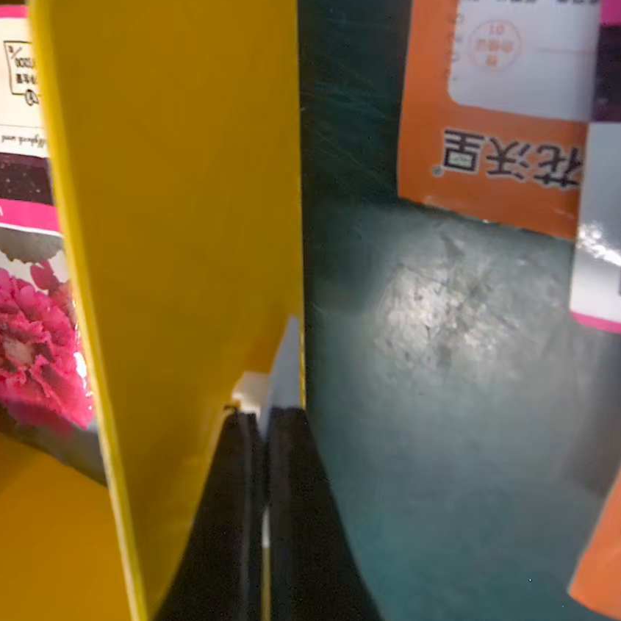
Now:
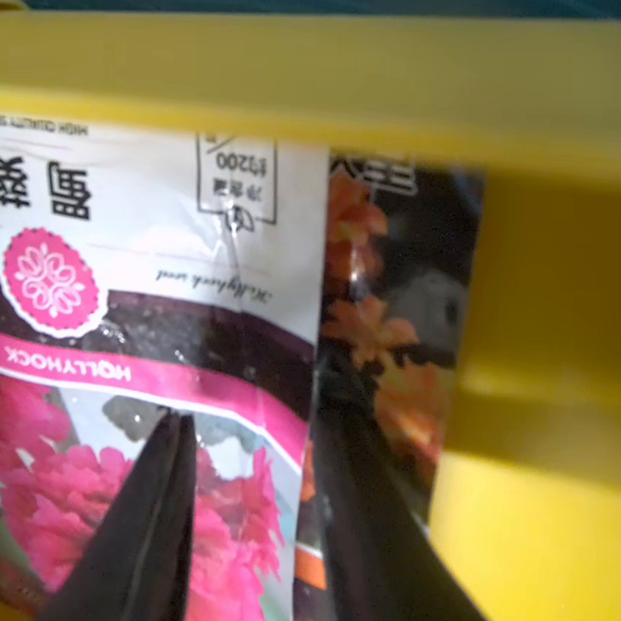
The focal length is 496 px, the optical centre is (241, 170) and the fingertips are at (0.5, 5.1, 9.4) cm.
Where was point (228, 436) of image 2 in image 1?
[58, 250]
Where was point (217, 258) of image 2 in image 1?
[27, 123]
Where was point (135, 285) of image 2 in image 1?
out of view
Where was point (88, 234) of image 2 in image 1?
out of view
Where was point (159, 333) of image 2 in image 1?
[10, 178]
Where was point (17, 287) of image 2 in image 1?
out of view
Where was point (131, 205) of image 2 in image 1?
out of view
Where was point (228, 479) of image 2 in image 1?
[62, 282]
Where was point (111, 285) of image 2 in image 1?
out of view
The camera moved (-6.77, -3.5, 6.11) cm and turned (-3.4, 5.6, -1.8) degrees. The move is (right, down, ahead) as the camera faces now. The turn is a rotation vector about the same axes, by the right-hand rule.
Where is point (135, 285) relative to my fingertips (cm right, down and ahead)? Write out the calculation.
In image 1: out of view, so can't triangulate
Depth by eye ≈ 9.3 cm
Right of the camera ≈ -2.0 cm
Down from the camera ≈ 2.0 cm
From the fingertips = (right, down, depth) - fingertips = (-2.0, 2.0, 9.3) - (0.5, 5.1, 9.4) = (-2.5, -3.1, -0.1) cm
Is that point where the fingertips would close? no
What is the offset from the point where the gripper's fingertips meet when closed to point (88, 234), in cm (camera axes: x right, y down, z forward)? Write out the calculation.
In image 1: out of view, so can't triangulate
Depth by eye ≈ 9.2 cm
Right of the camera = (x - centre x) · depth / focal length = (88 - 241) · 9.2 / 496 = -2.8 cm
Down from the camera = (y - centre y) · depth / focal length = (234 - 170) · 9.2 / 496 = 1.2 cm
From the fingertips = (right, down, depth) - fingertips = (-2.8, 1.2, 9.2) - (0.5, 5.1, 9.4) = (-3.3, -3.9, -0.2) cm
Is that point where the fingertips would close? no
